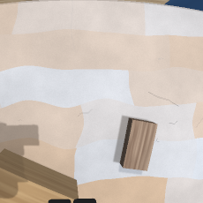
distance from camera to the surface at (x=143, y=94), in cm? 20.4 cm.
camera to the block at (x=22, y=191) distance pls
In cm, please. 15.3 cm.
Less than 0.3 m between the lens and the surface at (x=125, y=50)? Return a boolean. True
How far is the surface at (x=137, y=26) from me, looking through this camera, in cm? 20.0 cm.
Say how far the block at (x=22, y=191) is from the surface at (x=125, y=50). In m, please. 0.135 m.
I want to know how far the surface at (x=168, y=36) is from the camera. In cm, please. 20.4 cm.
